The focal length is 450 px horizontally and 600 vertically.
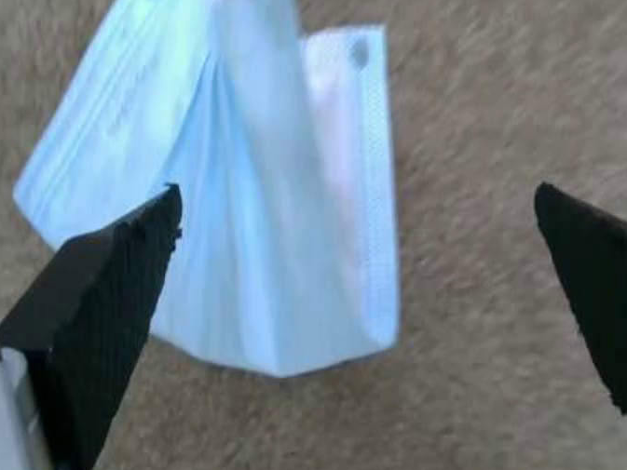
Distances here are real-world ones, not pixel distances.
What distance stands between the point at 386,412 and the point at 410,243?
38mm

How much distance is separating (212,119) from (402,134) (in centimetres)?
5.9

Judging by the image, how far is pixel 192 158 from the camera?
0.460 feet

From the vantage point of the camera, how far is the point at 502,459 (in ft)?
0.43

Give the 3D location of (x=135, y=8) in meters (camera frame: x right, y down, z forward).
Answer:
(-0.057, -0.054, 0.141)

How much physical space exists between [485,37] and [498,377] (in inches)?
3.04

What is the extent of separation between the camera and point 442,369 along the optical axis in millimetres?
133

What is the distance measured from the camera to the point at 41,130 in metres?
0.14

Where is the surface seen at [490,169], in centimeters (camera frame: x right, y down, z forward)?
(5.3, -1.5, 13.3)

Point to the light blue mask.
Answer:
(250,179)

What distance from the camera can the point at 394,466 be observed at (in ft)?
0.44

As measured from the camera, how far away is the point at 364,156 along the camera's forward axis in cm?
13.4

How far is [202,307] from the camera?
139 millimetres

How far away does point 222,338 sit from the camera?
138 mm
